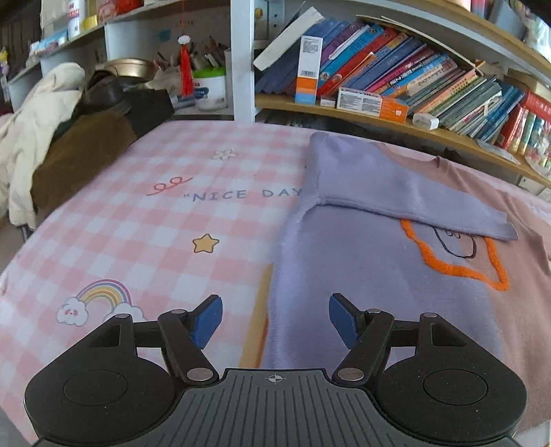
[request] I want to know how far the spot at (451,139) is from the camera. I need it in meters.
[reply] 0.423m
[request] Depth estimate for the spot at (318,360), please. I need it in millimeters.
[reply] 151mm
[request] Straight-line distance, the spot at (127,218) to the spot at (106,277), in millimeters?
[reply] 87mm
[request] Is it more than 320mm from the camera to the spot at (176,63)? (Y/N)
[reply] Y
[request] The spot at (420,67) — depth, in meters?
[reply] 0.386m
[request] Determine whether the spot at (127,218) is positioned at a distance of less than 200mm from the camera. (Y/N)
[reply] N
